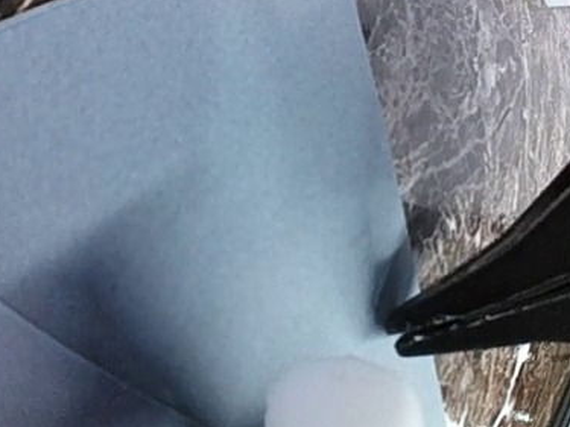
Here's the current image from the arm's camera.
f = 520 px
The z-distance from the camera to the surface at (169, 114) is 7.1 cm.
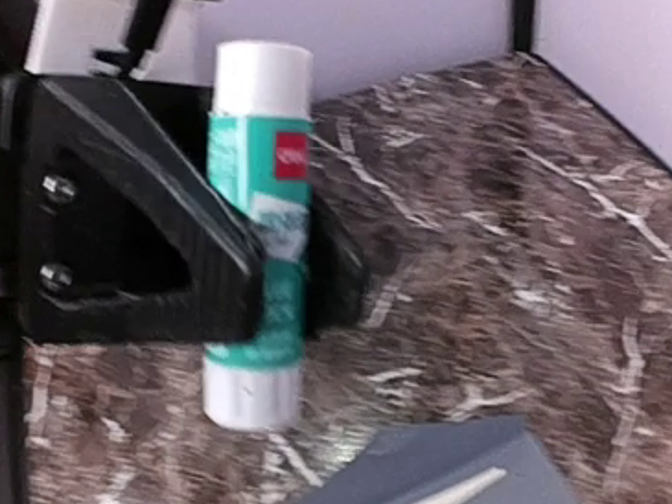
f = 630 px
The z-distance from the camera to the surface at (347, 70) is 85.0 cm.
